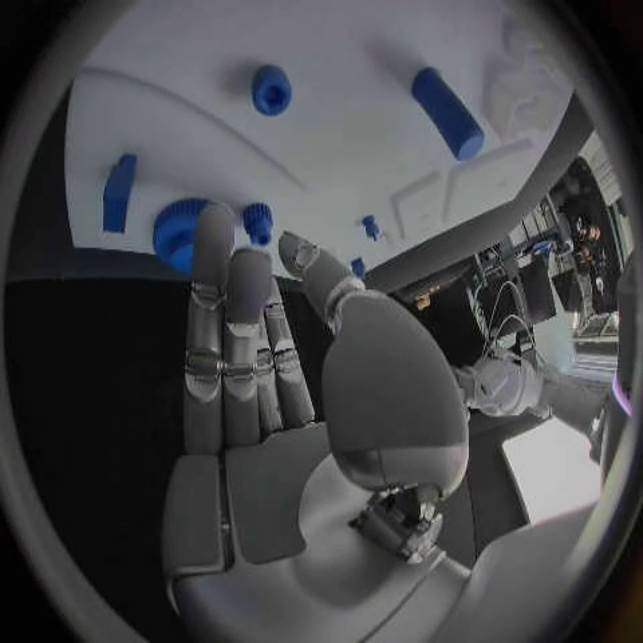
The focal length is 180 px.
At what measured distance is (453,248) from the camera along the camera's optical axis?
1.261ft

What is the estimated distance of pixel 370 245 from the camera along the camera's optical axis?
0.798ft

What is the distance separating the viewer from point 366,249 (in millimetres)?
252

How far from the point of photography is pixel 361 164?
0.350 feet

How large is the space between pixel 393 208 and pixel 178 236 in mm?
199

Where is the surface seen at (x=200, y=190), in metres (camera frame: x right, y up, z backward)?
(-0.074, 0.066, -0.089)

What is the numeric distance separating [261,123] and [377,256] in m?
0.257

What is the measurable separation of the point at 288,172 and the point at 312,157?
0.018 metres

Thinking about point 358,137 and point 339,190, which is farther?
point 339,190

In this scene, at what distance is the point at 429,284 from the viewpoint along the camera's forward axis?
4.233ft

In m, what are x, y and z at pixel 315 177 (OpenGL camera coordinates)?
(-0.001, 0.080, -0.111)

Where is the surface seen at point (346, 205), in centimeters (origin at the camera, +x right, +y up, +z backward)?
(2.7, 8.4, -15.1)

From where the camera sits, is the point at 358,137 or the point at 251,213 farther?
the point at 251,213

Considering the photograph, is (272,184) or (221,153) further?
(272,184)

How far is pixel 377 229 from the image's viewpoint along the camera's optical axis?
17.5cm

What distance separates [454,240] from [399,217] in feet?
0.875

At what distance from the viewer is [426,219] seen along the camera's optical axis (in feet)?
0.661

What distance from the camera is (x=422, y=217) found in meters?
0.198

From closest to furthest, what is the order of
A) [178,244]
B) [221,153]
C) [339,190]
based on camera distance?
1. [221,153]
2. [178,244]
3. [339,190]

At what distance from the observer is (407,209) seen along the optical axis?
0.176 metres

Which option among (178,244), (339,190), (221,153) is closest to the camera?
(221,153)

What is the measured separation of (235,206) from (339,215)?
95 mm

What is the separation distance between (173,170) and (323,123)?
86mm
